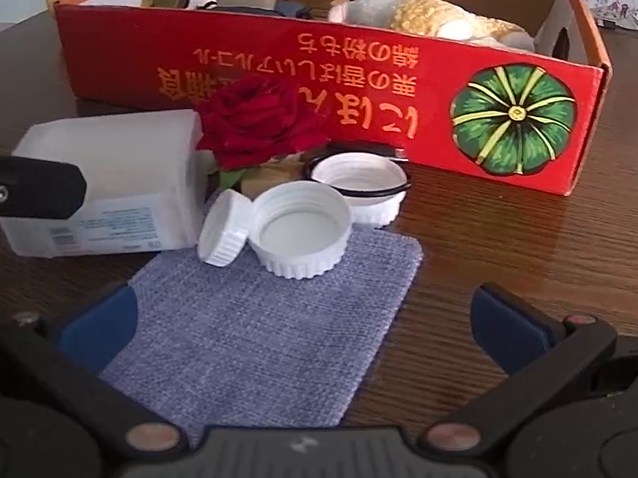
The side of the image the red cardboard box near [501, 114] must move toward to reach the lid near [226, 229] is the left.
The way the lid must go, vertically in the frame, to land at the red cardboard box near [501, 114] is up.
